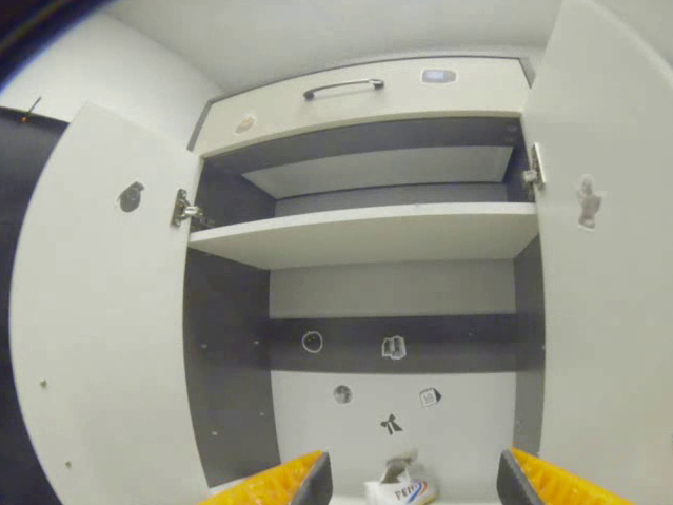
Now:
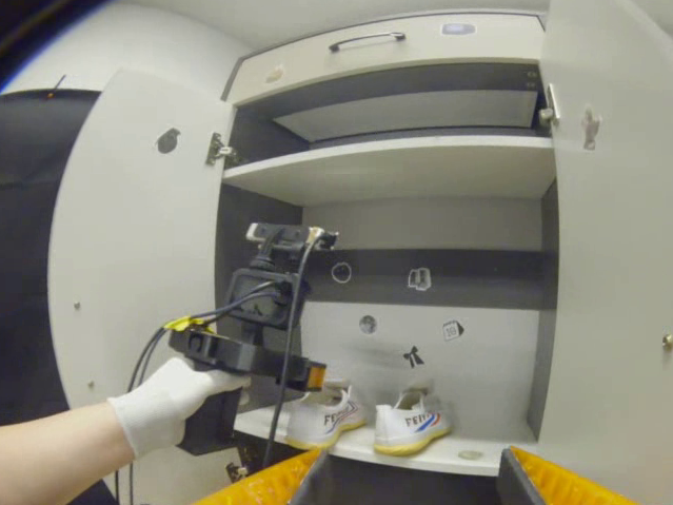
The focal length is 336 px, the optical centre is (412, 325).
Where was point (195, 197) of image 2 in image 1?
[159, 263]
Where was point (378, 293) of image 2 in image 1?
[352, 362]
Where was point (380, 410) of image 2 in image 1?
[369, 486]
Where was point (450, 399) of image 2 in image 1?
[433, 465]
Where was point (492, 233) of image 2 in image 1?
[466, 296]
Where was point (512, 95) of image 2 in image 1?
[488, 150]
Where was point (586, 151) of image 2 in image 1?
[581, 225]
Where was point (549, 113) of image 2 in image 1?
[533, 175]
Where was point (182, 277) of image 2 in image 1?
[150, 349]
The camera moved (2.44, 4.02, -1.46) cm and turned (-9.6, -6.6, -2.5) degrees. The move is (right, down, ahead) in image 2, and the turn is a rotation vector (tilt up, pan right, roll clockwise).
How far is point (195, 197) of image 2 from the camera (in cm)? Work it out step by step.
Same point in image 1: (159, 263)
Lens distortion: too large to triangulate
Depth ≈ 36.9 cm
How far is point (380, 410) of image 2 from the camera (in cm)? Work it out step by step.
Same point in image 1: (369, 486)
Lens distortion: too large to triangulate
Depth ≈ 42.2 cm
